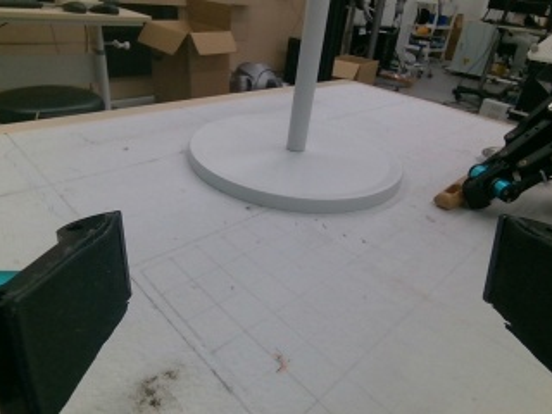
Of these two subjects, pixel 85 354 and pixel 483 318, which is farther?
pixel 483 318

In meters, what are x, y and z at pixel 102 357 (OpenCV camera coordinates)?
(-0.077, 0.067, 0.165)

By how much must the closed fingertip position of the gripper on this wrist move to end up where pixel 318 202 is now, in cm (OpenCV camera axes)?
(2.5, -1.1, 17.9)

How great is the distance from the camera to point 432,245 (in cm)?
27.6

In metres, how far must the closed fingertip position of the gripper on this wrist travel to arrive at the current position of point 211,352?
0.094

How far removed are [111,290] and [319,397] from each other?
11.6cm

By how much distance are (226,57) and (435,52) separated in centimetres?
260.0

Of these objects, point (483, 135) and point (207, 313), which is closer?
point (207, 313)

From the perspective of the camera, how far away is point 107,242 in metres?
0.080

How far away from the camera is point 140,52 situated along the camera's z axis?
2.367 meters

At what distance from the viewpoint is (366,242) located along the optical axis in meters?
0.270

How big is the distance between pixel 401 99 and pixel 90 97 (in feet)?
3.071

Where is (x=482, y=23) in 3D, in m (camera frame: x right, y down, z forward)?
(1.873, -1.673, 3.414)

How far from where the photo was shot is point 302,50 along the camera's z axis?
33.1 centimetres

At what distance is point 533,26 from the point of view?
3.009m

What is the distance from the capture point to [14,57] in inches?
61.71

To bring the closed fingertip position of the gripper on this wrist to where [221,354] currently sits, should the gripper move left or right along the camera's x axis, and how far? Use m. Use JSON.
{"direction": "left", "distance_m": 0.033}

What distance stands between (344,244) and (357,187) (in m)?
0.074

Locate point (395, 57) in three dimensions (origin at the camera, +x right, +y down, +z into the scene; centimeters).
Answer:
(115.0, -143.5, 360.7)

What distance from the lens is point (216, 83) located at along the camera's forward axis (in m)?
2.174

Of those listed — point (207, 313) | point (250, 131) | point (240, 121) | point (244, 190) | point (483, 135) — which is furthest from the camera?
point (483, 135)

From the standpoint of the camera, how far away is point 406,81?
11.072 feet

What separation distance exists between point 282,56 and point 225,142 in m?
2.974

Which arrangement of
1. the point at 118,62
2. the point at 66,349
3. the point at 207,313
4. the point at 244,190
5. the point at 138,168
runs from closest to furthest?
the point at 66,349, the point at 207,313, the point at 244,190, the point at 138,168, the point at 118,62

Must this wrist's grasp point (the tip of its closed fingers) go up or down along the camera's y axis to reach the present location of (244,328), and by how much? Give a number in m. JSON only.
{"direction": "down", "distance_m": 0.054}

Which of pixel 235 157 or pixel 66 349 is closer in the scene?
pixel 66 349

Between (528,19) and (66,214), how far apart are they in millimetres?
3971
